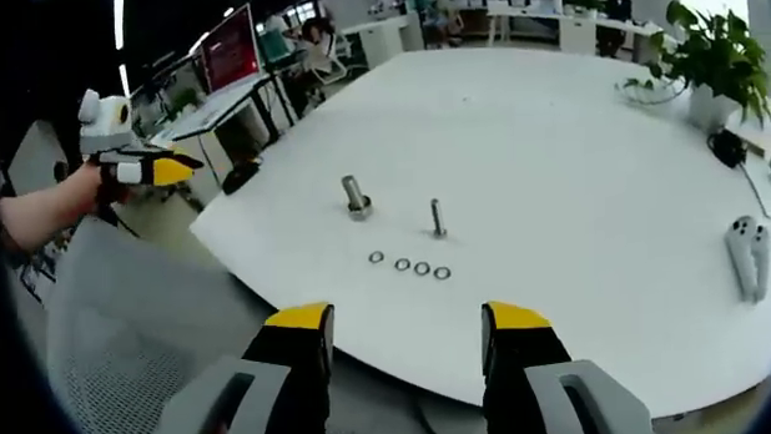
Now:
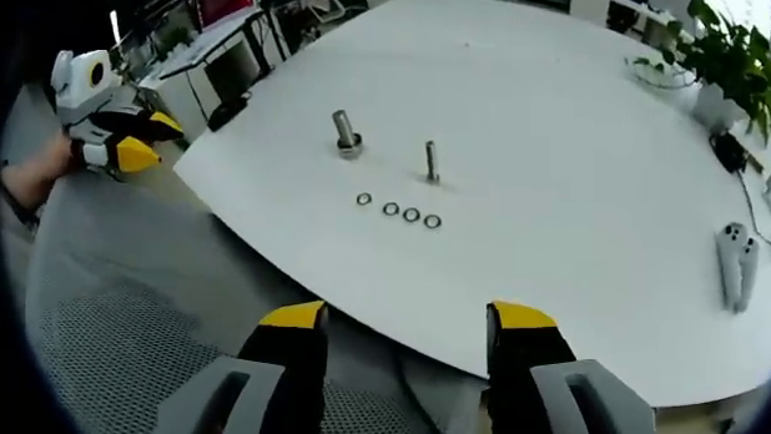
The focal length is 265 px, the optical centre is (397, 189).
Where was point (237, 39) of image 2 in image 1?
[245, 104]
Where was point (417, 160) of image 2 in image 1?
[424, 217]
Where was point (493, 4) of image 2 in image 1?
[486, 52]
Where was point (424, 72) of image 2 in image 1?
[425, 131]
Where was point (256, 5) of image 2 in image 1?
[262, 71]
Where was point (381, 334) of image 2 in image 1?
[398, 381]
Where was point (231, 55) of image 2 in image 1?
[240, 120]
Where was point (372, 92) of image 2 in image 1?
[377, 155]
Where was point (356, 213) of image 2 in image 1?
[369, 270]
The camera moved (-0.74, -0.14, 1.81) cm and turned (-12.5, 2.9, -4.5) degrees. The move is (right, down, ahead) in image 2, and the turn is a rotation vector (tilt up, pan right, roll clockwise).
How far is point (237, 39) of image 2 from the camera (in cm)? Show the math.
In image 1: (245, 104)
Lens distortion: too large to triangulate
Depth by eye ≈ 166.7 cm
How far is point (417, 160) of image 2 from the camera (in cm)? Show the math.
In image 1: (424, 217)
Lens distortion: small
Without the rotation = (424, 217) rotated by (12.5, -2.9, 4.5) degrees = (410, 161)
Parallax in x = 410 - 417 = -7 px, too small to triangulate
Depth by eye ≈ 33.9 cm
